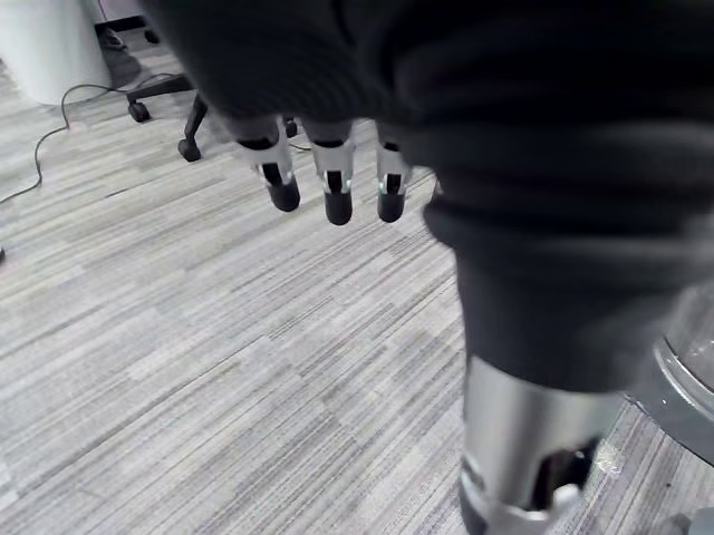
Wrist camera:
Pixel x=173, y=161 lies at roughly 107.2 centimetres from the camera.
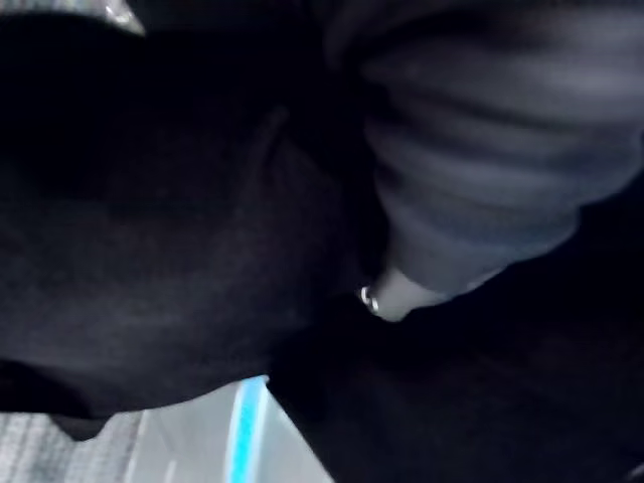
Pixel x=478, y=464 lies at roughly 7.6 centimetres from the camera.
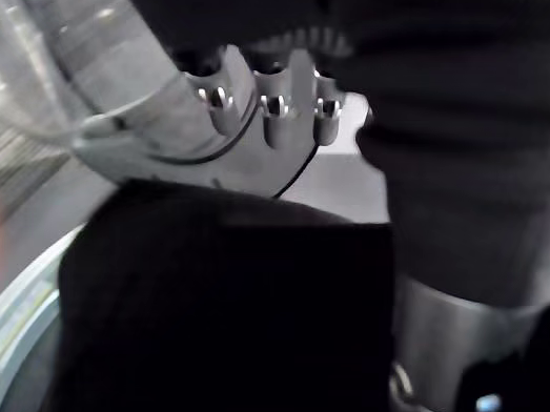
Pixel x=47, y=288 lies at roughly 40.9 centimetres from the camera.
